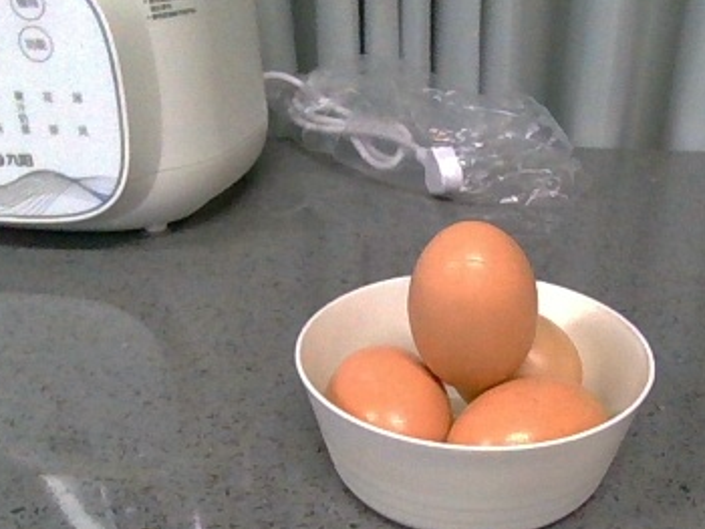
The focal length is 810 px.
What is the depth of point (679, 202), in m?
0.554
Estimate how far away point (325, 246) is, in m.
0.465
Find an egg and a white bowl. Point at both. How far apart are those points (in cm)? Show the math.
Egg: pixel (379, 385), depth ≈ 26.0 cm
White bowl: pixel (438, 487), depth ≈ 23.2 cm
Gap across the image ≈ 3.5 cm
Depth gap = 26.0 − 23.2 = 2.8 cm
Total distance = √(gap across the image² + depth gap²) = √(3.5² + 2.8²) = 4.5 cm
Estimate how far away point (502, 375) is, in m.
0.264
